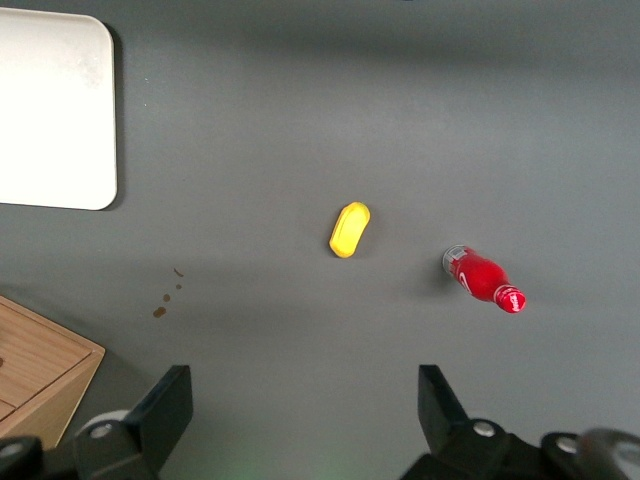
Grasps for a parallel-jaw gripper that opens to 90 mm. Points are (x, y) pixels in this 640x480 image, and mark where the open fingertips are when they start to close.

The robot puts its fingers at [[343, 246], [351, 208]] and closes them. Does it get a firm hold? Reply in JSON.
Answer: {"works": false, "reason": "too_narrow"}

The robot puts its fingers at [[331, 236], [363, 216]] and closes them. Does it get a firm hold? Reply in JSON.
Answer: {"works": false, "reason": "too_narrow"}

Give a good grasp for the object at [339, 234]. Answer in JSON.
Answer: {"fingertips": [[329, 219], [364, 235]]}

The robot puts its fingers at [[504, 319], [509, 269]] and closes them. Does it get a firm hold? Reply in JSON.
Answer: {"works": true}

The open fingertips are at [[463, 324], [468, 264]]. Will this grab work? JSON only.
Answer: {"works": false, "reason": "misses"}

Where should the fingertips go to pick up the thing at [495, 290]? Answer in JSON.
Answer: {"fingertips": [[486, 309], [512, 274]]}

